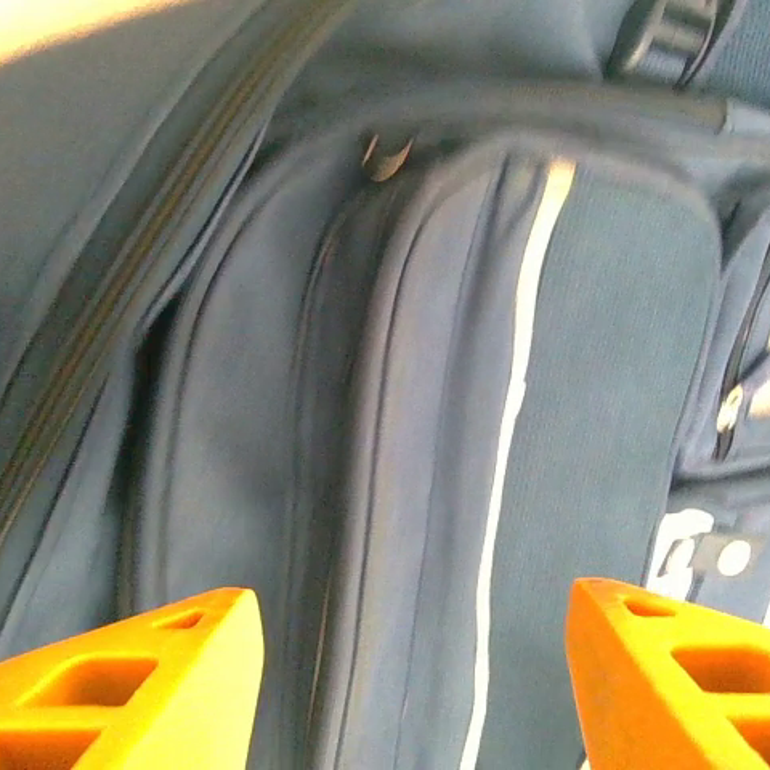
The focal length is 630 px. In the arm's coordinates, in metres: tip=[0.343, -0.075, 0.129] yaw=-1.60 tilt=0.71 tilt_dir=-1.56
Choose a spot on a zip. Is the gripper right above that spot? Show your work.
Zip: at (735, 393)
Spot straight below the gripper: (251, 472)
Gap right in the image ≈ 0.219 m
Gap up in the image ≈ -0.047 m, ignoring height (the point only appears above the landing spot because of the viewpoint)
Image right, in the arm's axes = (cos(yaw), sin(yaw)) = (cos(-1.60), sin(-1.60)) = (-0.029, -1.000)
Image up, in the arm's axes = (-sin(yaw), cos(yaw)) = (1.000, -0.029)
Move = gap right × image right + gap up × image up = 0.219 × (-0.029, -1.000) + (-0.047) × (1.000, -0.029) = (-0.053, -0.218) m
Goal = tip + move = (0.343, -0.075) + (-0.053, -0.218) = (0.290, -0.293) m
Distance to move = √((-0.053)² + (-0.218)²) = 0.224 m
Lined up (within 0.02 m)? 0.224 ≥ 0.02, so no
